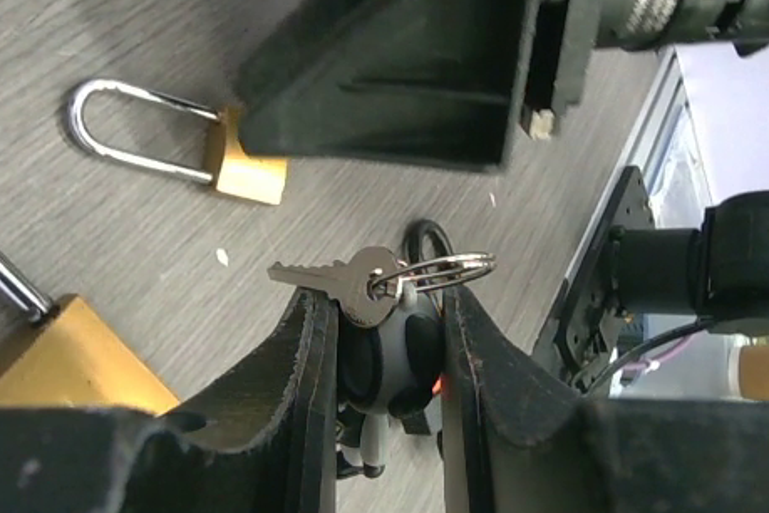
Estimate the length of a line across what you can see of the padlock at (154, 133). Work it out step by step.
Actual span ~ 7.0 cm
Edges: (67, 113), (286, 164)
Span in pixels = sqrt((286 - 67)**2 + (164 - 113)**2) = 225 px
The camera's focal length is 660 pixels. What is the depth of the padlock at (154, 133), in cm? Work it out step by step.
Distance = focal length * actual span / span in pixels = 660 * 7.0 / 225 = 20.5 cm
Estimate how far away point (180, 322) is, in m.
0.210
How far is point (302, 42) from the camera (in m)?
0.221
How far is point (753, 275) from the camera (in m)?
0.399
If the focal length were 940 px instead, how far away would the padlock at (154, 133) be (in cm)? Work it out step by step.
Distance = focal length * actual span / span in pixels = 940 * 7.0 / 225 = 29.2 cm
